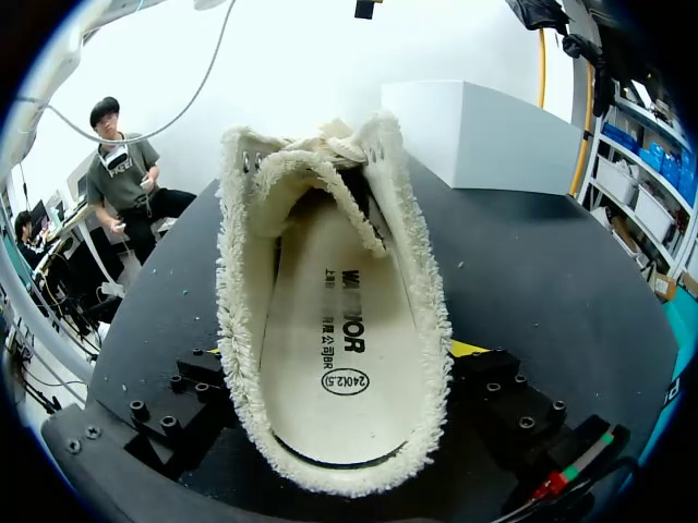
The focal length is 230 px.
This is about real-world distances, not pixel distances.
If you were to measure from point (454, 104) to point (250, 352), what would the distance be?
0.992 feet

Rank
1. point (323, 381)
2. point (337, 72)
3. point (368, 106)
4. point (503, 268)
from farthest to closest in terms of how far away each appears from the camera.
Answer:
point (368, 106) → point (337, 72) → point (503, 268) → point (323, 381)

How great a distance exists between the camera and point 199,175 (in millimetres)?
1324

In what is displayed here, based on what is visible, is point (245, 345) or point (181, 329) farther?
point (181, 329)

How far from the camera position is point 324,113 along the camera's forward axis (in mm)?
1187

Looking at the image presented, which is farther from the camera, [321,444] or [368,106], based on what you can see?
[368,106]

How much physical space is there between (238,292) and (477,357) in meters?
0.088

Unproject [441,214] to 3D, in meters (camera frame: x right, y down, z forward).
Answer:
(0.092, -0.045, 0.218)

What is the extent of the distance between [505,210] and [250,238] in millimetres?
270

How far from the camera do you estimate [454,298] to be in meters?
0.139

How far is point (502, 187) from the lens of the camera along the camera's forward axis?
0.884 feet

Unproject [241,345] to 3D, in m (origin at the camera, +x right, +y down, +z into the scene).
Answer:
(-0.034, 0.027, 0.063)

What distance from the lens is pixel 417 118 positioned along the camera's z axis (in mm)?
319

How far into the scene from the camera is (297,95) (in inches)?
42.52

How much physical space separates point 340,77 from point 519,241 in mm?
1359

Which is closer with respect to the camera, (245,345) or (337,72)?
(245,345)

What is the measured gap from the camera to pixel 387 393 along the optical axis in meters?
0.071

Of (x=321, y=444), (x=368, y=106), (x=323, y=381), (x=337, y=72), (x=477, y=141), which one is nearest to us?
(x=321, y=444)

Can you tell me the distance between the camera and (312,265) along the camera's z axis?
121 millimetres

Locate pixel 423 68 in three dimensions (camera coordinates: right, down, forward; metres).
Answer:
(0.448, -1.169, 0.994)

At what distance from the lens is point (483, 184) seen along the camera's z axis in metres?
0.265

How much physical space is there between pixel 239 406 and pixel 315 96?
1.461 metres
